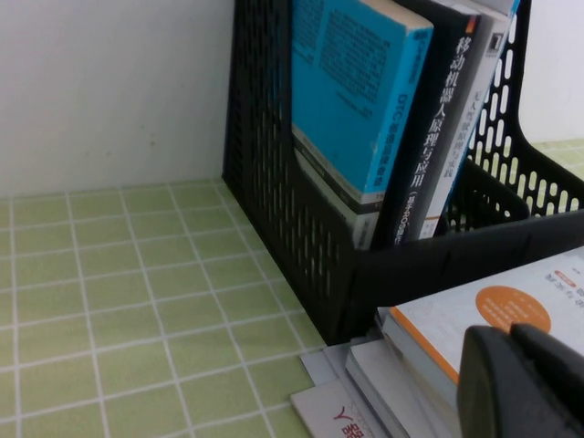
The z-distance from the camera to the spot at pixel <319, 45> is 15.1 inches.
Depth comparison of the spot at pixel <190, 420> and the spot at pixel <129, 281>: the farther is the spot at pixel <129, 281>.
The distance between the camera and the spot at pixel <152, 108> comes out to 21.0 inches.
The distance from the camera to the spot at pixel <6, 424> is 13.2 inches.
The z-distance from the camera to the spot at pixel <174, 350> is 15.7 inches.
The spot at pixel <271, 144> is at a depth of 18.9 inches.
